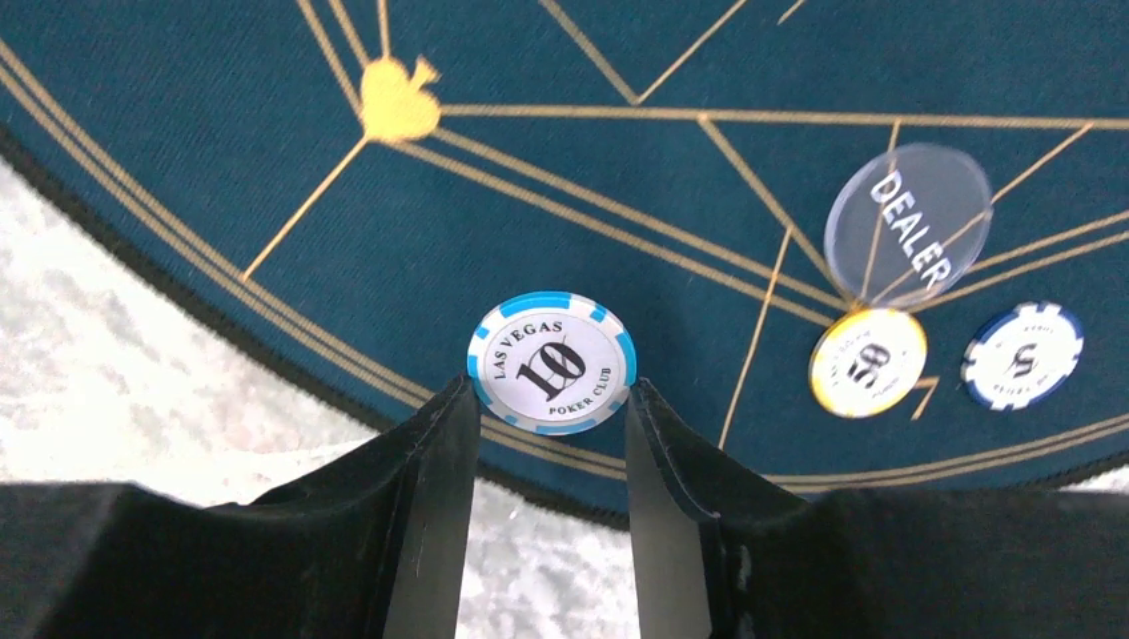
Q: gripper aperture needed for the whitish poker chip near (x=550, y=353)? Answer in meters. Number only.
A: 0.040
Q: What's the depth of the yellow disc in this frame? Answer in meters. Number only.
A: 0.195
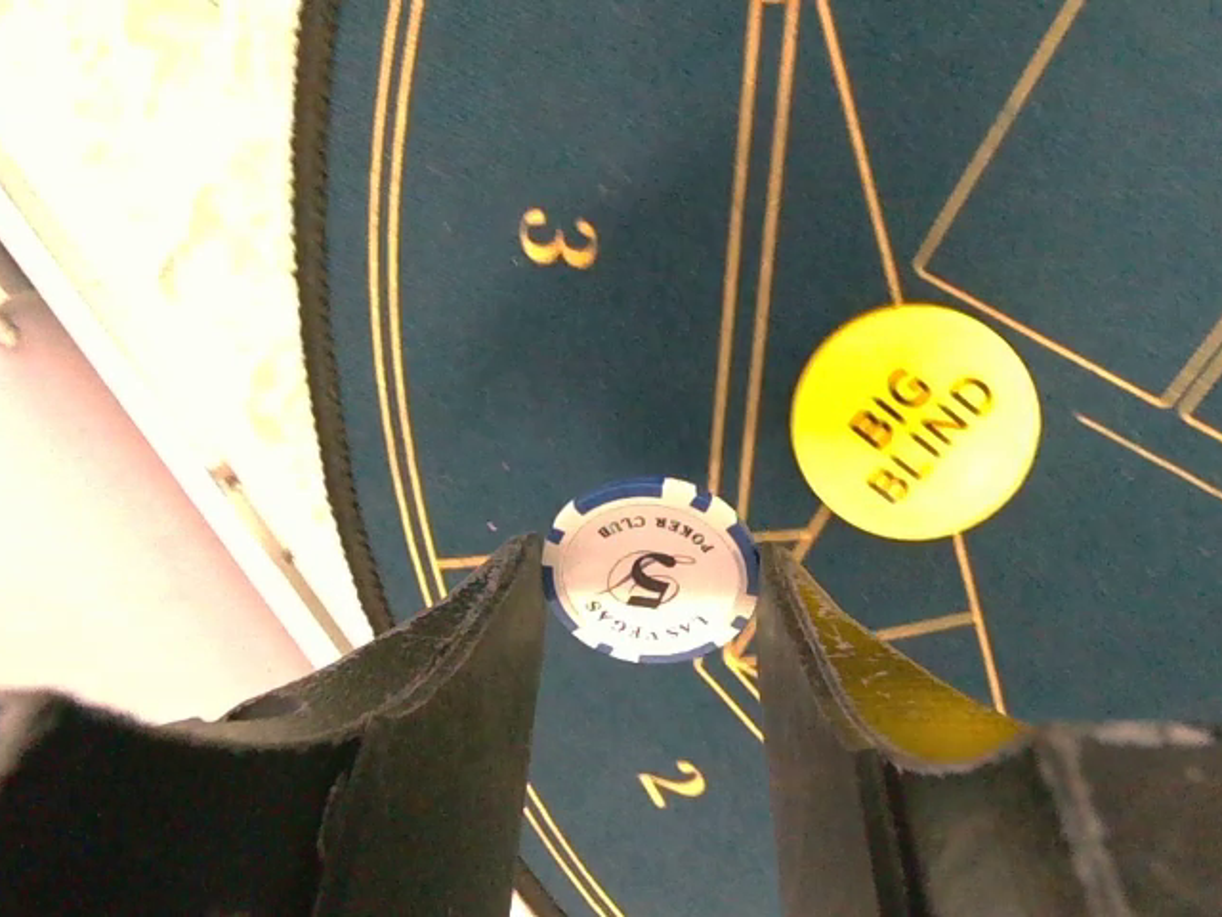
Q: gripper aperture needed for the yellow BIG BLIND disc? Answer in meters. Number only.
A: 0.051
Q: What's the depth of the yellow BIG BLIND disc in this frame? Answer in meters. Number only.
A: 0.173
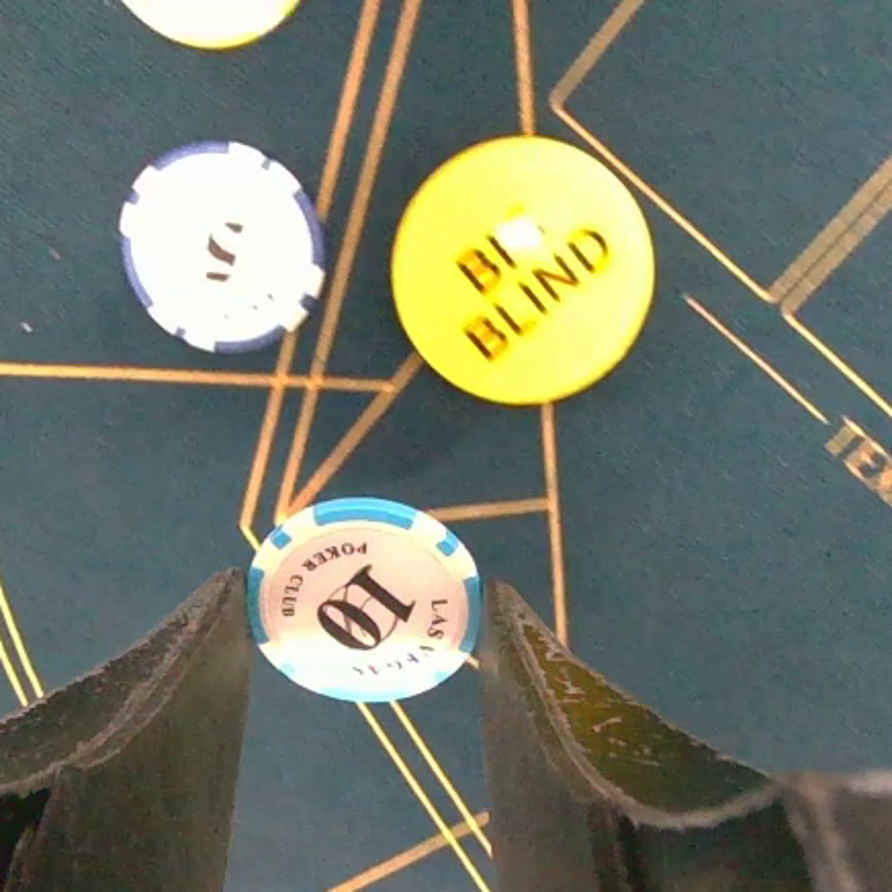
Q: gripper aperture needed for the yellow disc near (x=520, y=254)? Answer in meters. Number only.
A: 0.050
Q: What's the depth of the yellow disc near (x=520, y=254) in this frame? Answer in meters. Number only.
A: 0.172
